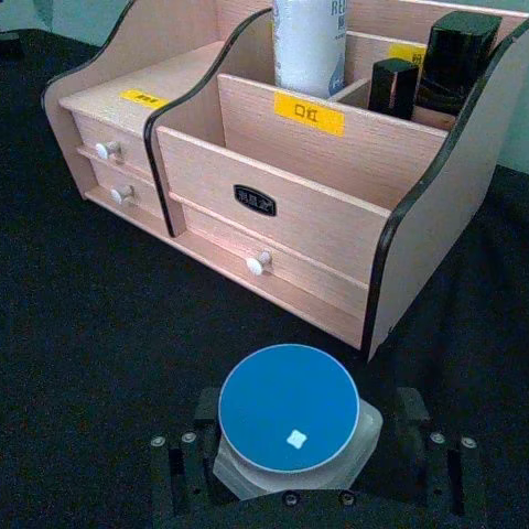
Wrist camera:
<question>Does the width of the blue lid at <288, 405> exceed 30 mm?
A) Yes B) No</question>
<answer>A</answer>
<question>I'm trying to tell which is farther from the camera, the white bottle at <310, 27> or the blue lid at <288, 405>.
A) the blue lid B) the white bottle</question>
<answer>B</answer>
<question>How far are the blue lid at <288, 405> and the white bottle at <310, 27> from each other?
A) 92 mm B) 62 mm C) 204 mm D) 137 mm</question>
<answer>C</answer>
